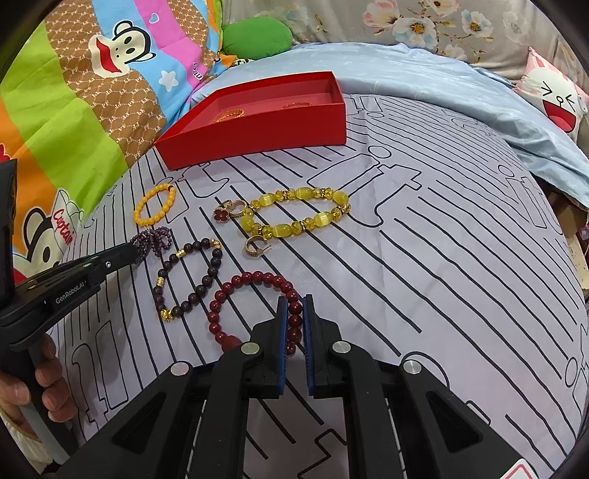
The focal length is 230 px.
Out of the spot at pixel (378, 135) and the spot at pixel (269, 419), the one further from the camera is the spot at pixel (378, 135).
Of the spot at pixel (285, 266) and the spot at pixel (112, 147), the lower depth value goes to the spot at pixel (285, 266).
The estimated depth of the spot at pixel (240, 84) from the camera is 36.6 cm.
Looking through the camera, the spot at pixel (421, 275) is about 13.2 cm away.
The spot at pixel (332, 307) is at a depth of 13.2 cm.
